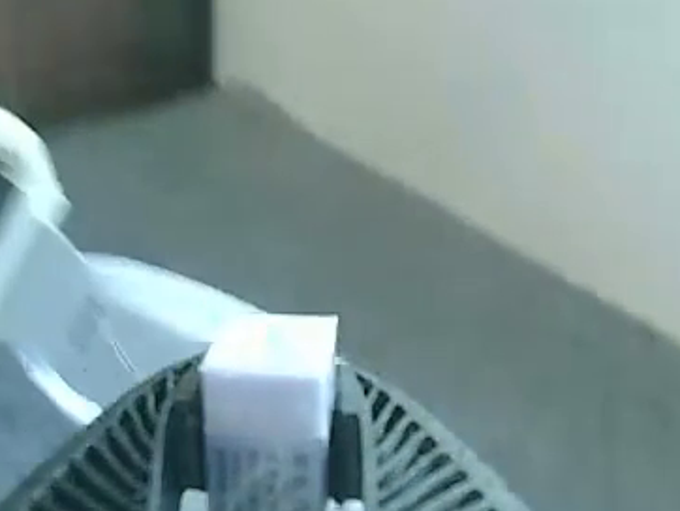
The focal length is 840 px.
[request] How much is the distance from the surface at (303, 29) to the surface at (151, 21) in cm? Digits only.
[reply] 13.5
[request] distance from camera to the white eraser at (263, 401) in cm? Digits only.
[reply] 11.3
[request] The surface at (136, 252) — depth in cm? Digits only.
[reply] 58.8
